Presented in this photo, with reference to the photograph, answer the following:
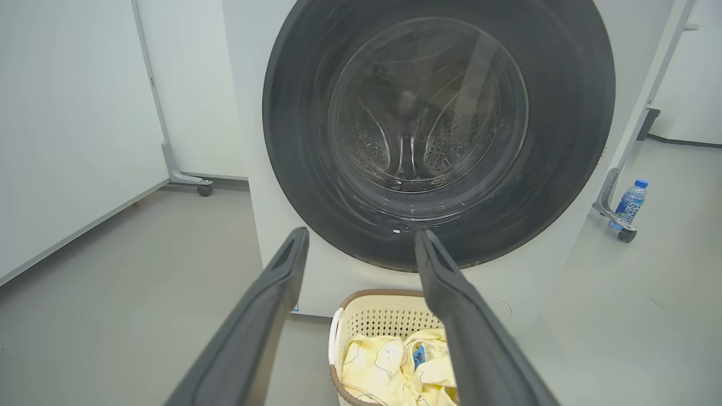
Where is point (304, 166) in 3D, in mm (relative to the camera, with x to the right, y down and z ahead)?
(-86, -45, 436)

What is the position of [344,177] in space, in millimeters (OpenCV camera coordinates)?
(-27, -28, 470)

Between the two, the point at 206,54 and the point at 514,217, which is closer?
the point at 514,217

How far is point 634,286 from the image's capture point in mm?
779

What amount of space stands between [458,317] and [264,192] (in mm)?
463

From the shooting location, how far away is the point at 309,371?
538 mm

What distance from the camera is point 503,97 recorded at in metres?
0.40

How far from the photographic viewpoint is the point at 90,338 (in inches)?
22.51

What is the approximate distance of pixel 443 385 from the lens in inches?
17.68

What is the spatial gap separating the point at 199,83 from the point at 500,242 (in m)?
1.09

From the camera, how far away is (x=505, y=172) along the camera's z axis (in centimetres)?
43.3

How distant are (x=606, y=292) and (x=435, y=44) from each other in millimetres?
843

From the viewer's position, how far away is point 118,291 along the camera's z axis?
690mm

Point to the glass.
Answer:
(422, 113)

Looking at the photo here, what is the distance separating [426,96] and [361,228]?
0.24m

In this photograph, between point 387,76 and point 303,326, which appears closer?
point 387,76

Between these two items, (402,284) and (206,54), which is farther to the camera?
(206,54)

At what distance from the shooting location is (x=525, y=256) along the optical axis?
19.43 inches
